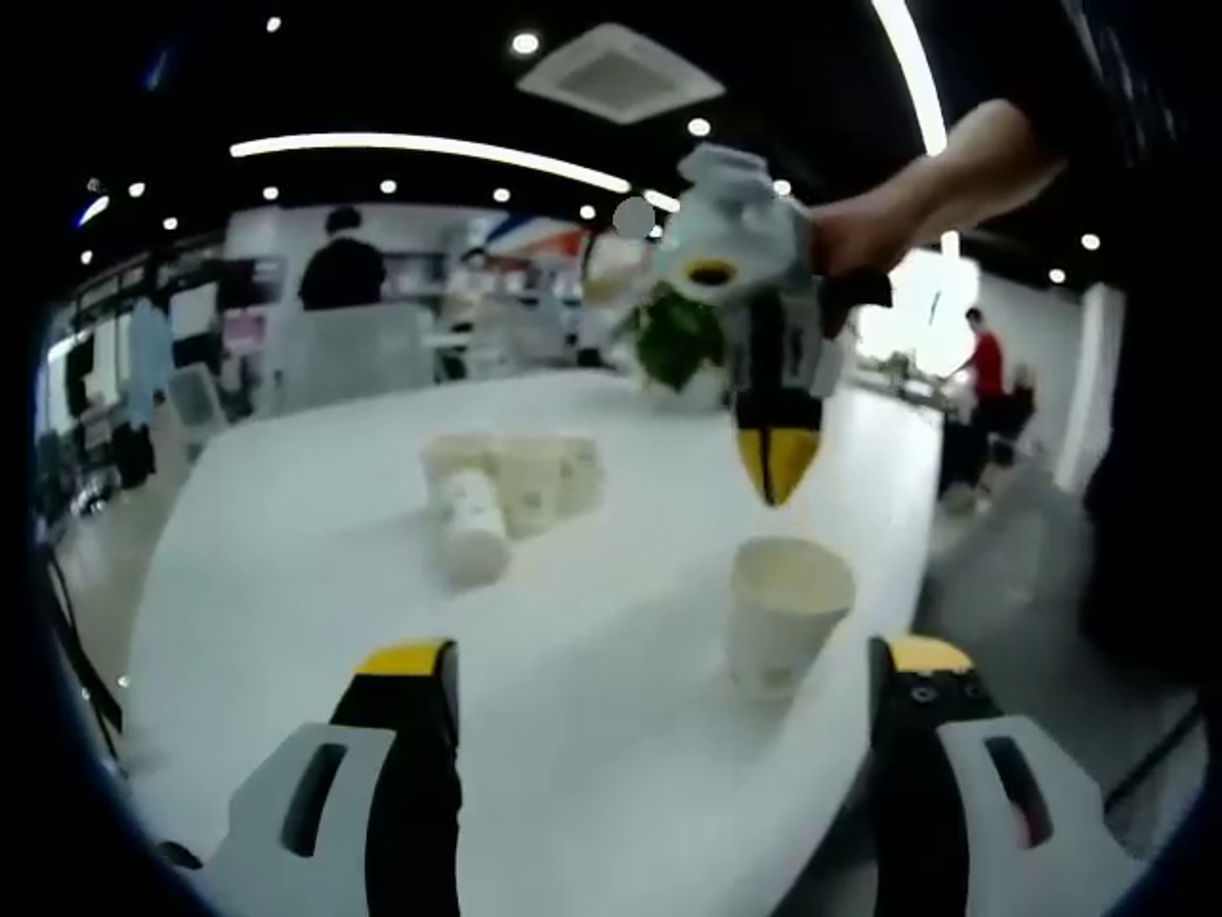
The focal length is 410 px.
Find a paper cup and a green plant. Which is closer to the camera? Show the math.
Paper cup: pixel (791, 587), depth ≈ 20.4 cm
Green plant: pixel (676, 329), depth ≈ 80.8 cm
Compare the depths: 20.4 < 80.8
Answer: paper cup
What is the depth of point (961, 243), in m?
3.309
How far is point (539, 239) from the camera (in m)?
4.655
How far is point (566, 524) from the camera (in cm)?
41.2
